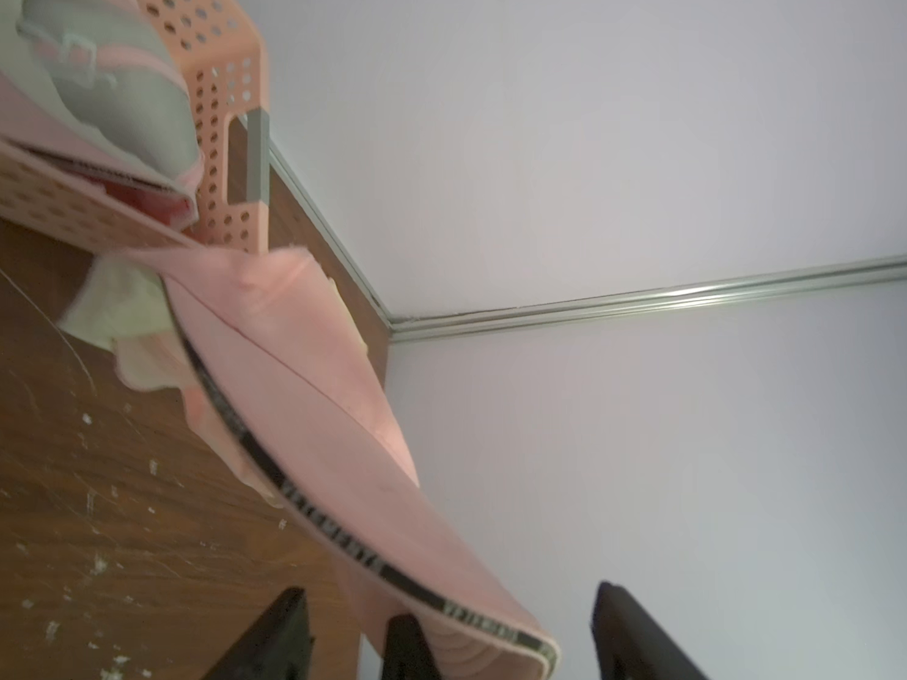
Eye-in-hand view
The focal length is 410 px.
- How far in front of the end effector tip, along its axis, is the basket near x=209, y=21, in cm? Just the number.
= 34.1
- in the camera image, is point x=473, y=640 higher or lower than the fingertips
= lower
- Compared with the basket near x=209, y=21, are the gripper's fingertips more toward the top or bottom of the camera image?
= bottom
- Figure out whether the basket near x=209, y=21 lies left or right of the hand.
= left
